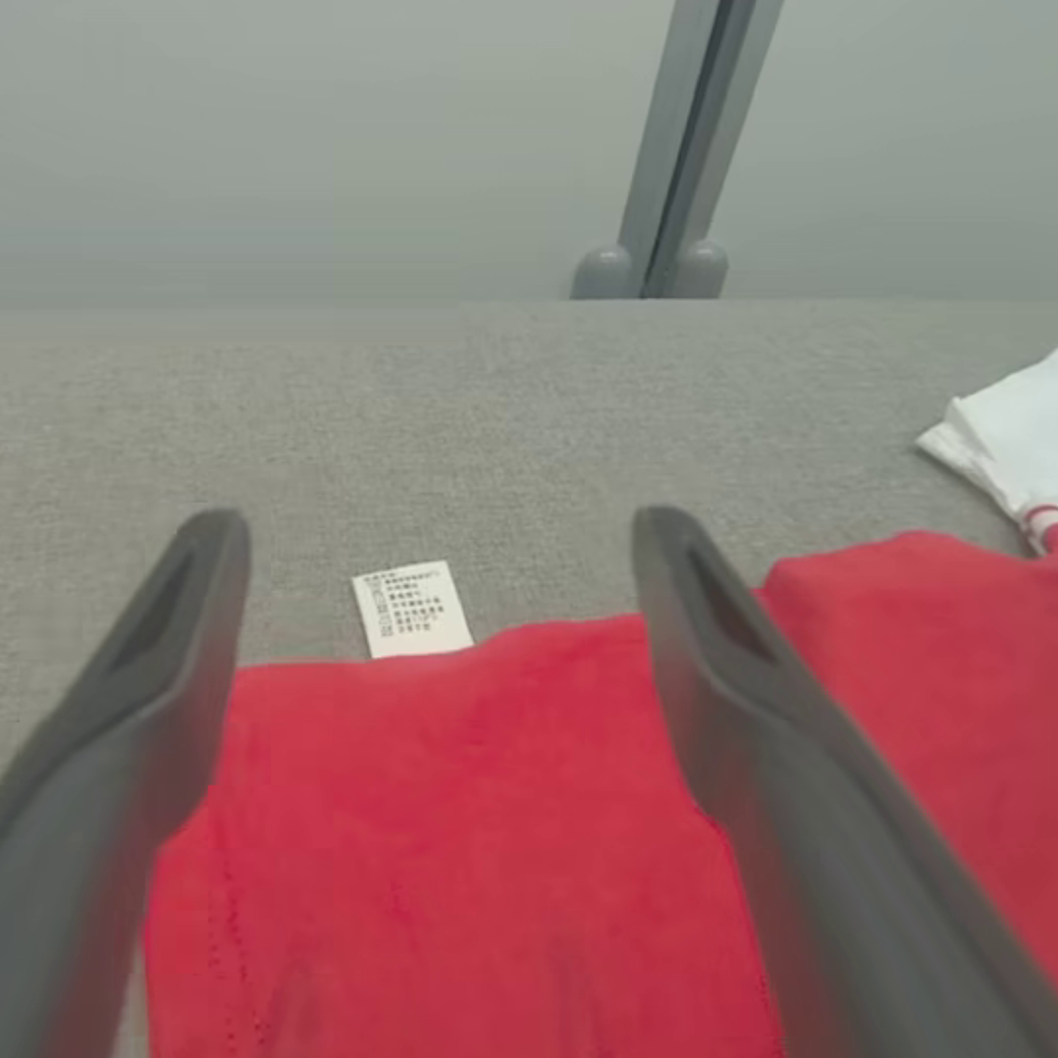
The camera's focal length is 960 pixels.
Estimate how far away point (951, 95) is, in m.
0.647
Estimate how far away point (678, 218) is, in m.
0.690
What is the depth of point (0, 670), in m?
0.220
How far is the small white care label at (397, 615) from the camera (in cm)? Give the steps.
Actual size ≈ 2.4 cm
Edges: (364, 624), (457, 600)
Size in pixels = sqrt((457 - 364)^2 + (624 - 600)^2) = 96 px
Depth = focal length * actual size / size in pixels = 960 * 2.4 / 96 = 24.0 cm
